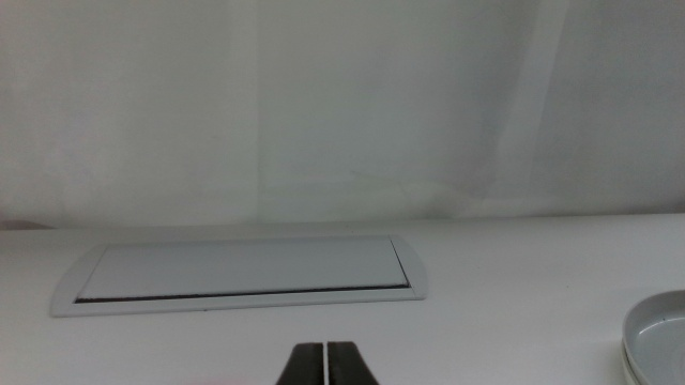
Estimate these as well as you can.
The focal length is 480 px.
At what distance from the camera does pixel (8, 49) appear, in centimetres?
The camera sees pixel (8, 49) at a depth of 47.1 cm.

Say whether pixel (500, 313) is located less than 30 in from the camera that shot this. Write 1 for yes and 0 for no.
1

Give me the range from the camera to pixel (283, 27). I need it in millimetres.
Relative to the camera, pixel (283, 27) sits at a depth of 484 mm.

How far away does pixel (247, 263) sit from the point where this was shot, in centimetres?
Pixel (247, 263) is at a depth of 49.8 cm.

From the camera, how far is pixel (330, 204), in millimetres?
In this image, the depth of pixel (330, 204) is roughly 586 mm.

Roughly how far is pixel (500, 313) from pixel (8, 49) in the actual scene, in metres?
The Euclidean distance from pixel (500, 313) to pixel (8, 49) measures 0.530 m.

